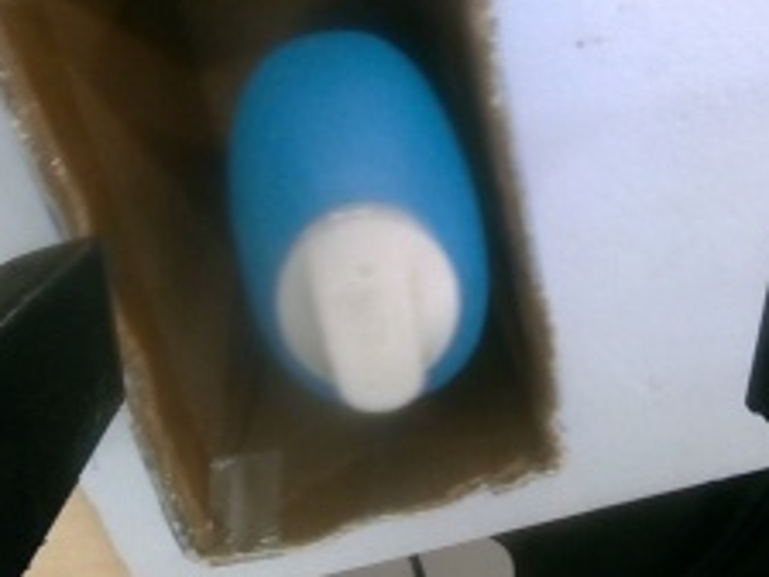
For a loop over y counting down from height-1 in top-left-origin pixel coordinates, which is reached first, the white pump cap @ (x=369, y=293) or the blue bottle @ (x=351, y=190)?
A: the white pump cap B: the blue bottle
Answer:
A
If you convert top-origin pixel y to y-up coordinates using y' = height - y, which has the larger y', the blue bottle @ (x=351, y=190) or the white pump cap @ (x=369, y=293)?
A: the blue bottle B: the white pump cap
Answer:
A
